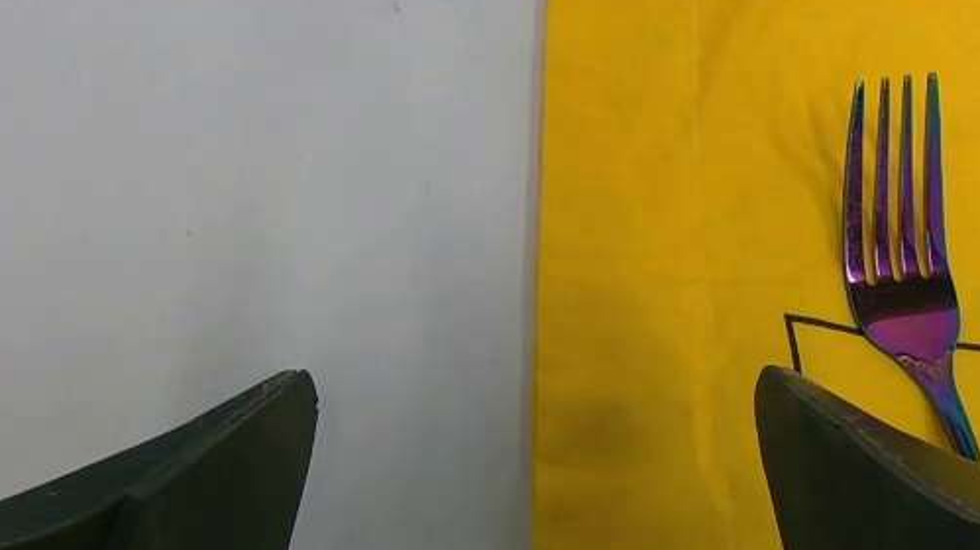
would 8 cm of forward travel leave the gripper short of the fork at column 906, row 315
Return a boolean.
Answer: False
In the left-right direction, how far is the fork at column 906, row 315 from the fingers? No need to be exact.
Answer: Approximately 4 in right.
